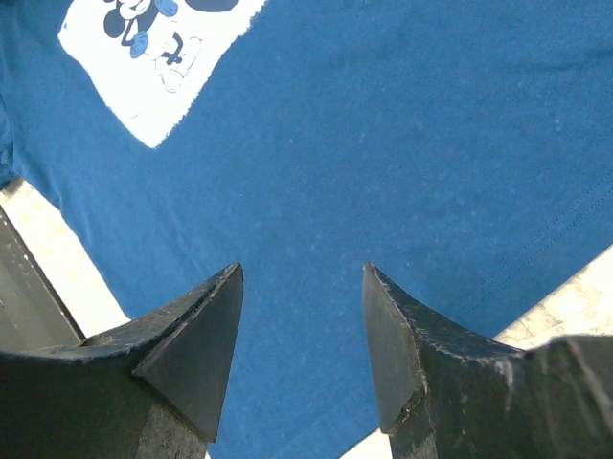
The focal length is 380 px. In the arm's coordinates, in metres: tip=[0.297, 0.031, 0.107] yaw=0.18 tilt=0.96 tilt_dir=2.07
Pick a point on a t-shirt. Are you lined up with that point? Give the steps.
T-shirt: at (426, 139)
Going straight down, the gripper lands at: (369, 259)
Offset right in the image ≈ 0.035 m
Offset up in the image ≈ 0.072 m
Image right, in the arm's axes = (cos(yaw), sin(yaw)) = (cos(0.18), sin(0.18)) = (0.984, 0.179)
Image up, in the arm's axes = (-sin(yaw), cos(yaw)) = (-0.179, 0.984)
Move = offset right × image right + offset up × image up = 0.035 × (0.984, 0.179) + 0.072 × (-0.179, 0.984) = (0.022, 0.077) m
Target = tip + move = (0.297, 0.031) + (0.022, 0.077) = (0.319, 0.108) m
Distance to move = √(0.022² + 0.077²) = 0.080 m
Lined up (within 0.02 m)? 0.080 ≥ 0.02, so no
